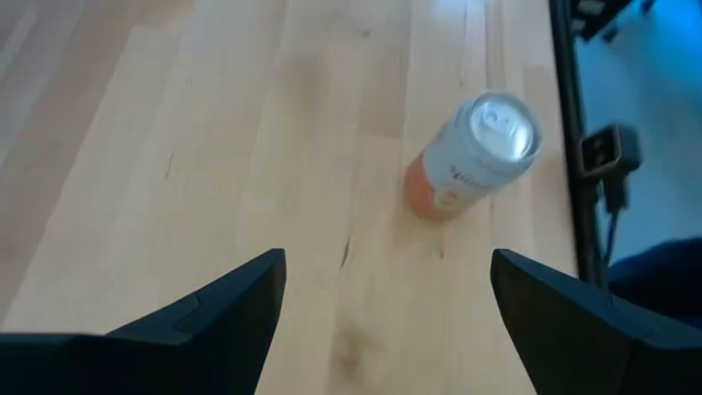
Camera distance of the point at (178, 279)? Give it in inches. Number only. 11.0
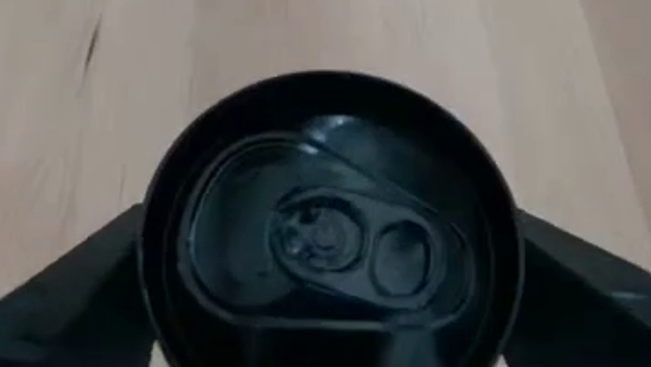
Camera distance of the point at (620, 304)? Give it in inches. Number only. 3.0
